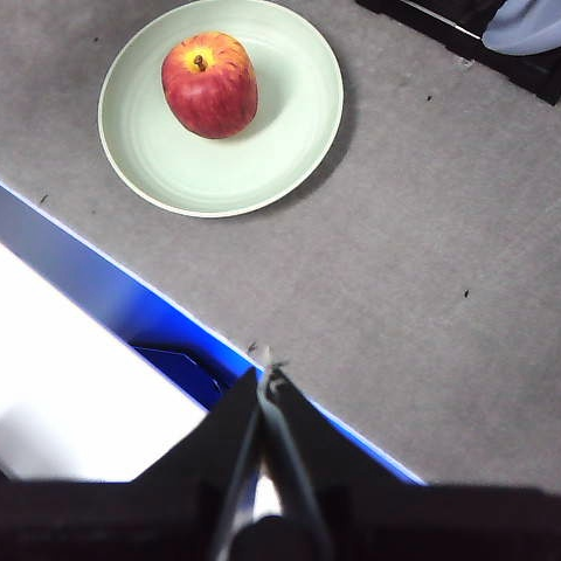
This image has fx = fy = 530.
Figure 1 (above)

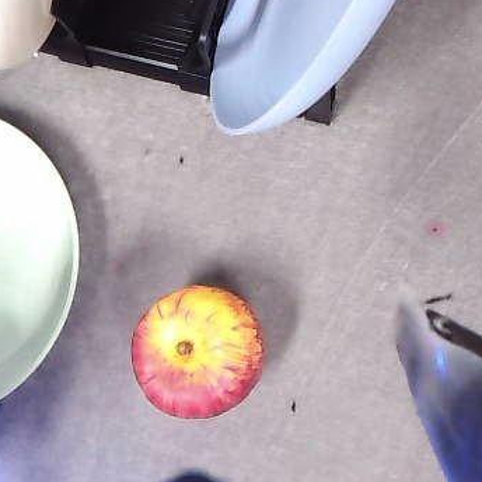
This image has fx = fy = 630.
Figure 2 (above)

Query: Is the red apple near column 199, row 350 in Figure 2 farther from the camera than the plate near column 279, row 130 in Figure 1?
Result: Nope.
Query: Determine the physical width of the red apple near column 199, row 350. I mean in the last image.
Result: 6.9 cm.
